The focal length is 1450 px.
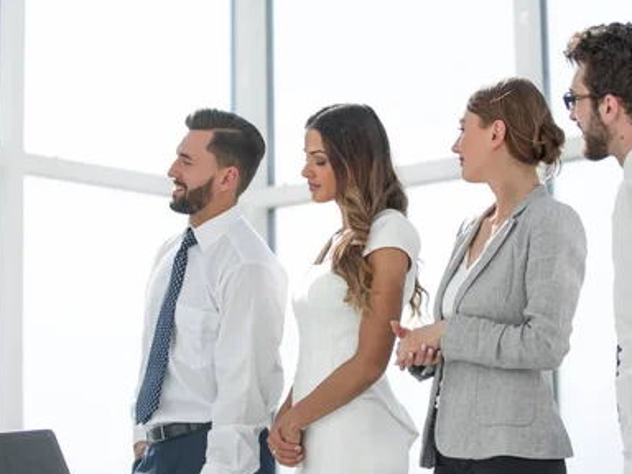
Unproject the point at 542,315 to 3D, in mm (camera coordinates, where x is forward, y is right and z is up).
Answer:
(2905, 452, -156)

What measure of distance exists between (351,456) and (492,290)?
48cm

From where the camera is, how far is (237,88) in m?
7.03

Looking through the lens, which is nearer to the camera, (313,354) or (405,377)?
(313,354)

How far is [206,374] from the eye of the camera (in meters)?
3.52

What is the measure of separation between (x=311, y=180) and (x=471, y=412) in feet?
2.35

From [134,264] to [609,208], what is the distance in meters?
2.16

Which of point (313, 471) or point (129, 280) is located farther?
point (129, 280)

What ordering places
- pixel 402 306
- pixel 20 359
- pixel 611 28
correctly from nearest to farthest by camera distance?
pixel 611 28 → pixel 402 306 → pixel 20 359

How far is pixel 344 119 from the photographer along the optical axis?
3325 mm

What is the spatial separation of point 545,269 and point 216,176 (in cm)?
113

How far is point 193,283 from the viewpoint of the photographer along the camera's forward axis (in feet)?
11.9

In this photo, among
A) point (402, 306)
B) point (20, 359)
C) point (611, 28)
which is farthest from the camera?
point (20, 359)

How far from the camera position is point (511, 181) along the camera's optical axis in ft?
10.1

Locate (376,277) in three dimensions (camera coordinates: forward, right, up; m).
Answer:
(3.20, 0.13, -0.09)

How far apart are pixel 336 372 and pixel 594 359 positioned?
8.91 ft

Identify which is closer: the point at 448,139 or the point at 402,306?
the point at 402,306

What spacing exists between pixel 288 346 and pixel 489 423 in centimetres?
375

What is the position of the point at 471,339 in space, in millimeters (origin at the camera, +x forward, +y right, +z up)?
(2930, 314, -208)

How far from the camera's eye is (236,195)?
379 cm

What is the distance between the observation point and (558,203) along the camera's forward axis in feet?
9.91

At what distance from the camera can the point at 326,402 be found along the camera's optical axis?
3146 millimetres

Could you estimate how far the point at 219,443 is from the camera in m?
3.31
